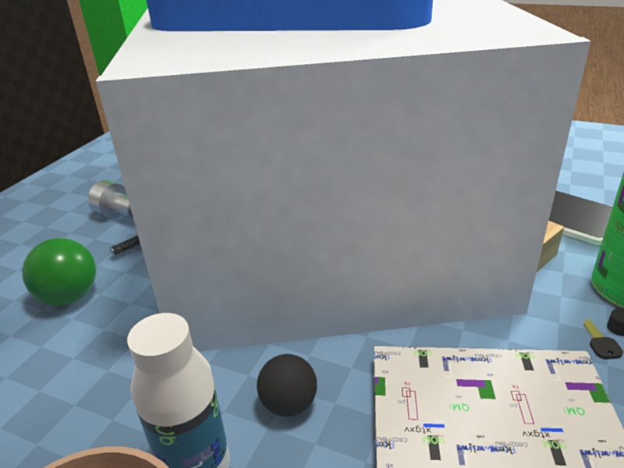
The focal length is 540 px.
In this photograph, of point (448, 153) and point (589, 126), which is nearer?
point (448, 153)

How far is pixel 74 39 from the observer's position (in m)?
2.114

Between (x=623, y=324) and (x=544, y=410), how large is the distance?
0.378 ft

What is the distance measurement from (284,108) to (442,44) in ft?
0.338

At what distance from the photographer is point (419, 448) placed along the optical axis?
12.41 inches

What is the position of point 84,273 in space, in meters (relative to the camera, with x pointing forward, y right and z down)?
(0.443, -0.188, 0.032)

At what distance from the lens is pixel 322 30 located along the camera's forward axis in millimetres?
361

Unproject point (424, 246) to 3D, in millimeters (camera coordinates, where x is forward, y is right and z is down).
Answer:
(378, 79, 9)

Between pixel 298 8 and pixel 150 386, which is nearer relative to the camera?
pixel 150 386

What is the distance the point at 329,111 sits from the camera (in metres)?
0.315

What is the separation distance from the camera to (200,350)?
16.11 inches

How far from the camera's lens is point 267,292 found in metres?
0.385

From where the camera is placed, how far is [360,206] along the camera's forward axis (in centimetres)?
35.4

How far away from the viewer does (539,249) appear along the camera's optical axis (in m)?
0.392

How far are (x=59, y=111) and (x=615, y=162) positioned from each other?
204.3cm

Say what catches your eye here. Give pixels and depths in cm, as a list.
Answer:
- key (602, 343): 39.3 cm
- ball (58, 271): 42.9 cm
- bottle (175, 395): 27.0 cm

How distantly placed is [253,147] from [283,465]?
19.4 centimetres

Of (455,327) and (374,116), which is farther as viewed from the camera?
(455,327)
